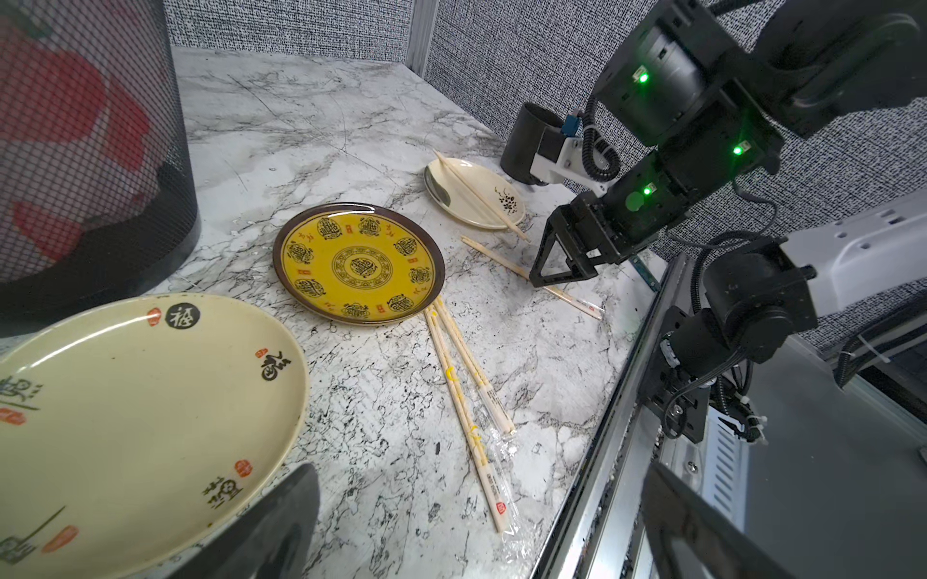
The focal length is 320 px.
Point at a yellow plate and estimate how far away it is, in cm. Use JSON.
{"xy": [358, 262], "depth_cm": 30.7}
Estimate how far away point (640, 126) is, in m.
0.23
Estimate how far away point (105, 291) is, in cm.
20.3
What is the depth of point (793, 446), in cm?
37.2
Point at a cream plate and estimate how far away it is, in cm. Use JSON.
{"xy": [445, 187], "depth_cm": 44.5}
